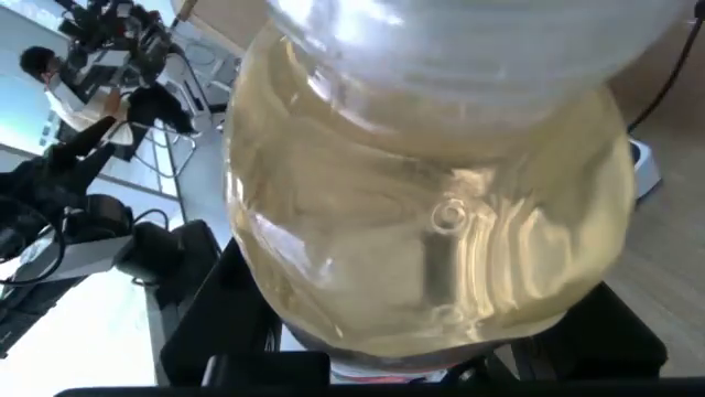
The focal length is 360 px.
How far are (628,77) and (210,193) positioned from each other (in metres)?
2.478

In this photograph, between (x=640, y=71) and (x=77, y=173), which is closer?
(x=640, y=71)

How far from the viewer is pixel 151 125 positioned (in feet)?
9.163

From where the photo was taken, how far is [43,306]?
485 millimetres

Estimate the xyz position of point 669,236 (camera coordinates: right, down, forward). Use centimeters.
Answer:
(27.2, 3.4, 30.6)

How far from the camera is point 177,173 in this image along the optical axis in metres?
2.999

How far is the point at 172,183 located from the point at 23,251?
270.3 cm

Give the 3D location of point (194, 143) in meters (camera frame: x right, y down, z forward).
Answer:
(-1.301, -0.443, 2.974)

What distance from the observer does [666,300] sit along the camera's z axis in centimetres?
29.3

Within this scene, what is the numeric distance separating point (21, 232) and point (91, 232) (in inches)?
2.76

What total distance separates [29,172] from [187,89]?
5.145 ft

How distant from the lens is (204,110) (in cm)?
190.4

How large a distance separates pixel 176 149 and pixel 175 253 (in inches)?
114.07

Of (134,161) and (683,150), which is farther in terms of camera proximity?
(134,161)

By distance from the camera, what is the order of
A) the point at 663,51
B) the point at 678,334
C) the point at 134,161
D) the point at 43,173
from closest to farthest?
the point at 678,334 < the point at 663,51 < the point at 43,173 < the point at 134,161

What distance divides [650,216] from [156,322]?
638mm

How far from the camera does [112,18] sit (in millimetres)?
1386

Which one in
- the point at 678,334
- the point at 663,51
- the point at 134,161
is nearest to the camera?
the point at 678,334

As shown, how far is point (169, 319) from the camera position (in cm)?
54.0

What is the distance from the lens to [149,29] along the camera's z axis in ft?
5.294

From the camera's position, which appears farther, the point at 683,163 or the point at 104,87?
the point at 104,87

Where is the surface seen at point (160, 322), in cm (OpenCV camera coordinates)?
(-29.3, 19.2, 54.7)

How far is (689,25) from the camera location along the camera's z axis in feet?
1.152
